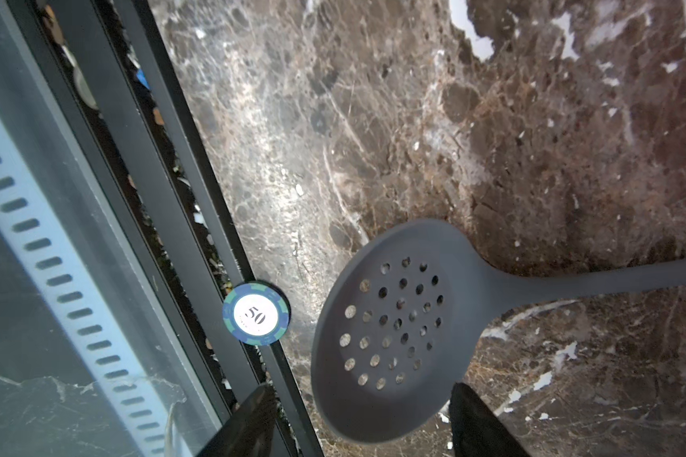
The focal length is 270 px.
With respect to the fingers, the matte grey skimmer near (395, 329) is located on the right.
